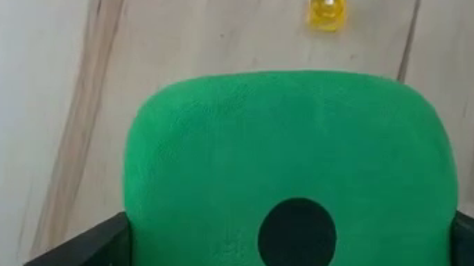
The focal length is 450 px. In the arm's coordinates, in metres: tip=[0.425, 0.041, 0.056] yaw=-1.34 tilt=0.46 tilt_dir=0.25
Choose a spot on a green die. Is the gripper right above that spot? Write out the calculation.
Green die: pixel (291, 173)
Going straight down, the gripper lands at: (292, 227)
Offset right in the image ~ -0.001 m
Offset up in the image ~ 0.012 m
Image right, in the arm's axes = (cos(yaw), sin(yaw)) = (cos(-1.34), sin(-1.34)) = (0.229, -0.973)
Image up, in the arm's axes = (-sin(yaw), cos(yaw)) = (0.973, 0.229)
Move = offset right * image right + offset up * image up = -0.001 * (0.229, -0.973) + 0.012 * (0.973, 0.229) = (0.011, 0.004) m
Goal = tip + move = (0.425, 0.041) + (0.011, 0.004) = (0.436, 0.045) m
Length of the move = sqrt(0.011**2 + 0.004**2) = 0.012 m
Lined up (within 0.02 m)? 0.012 < 0.02, so yes
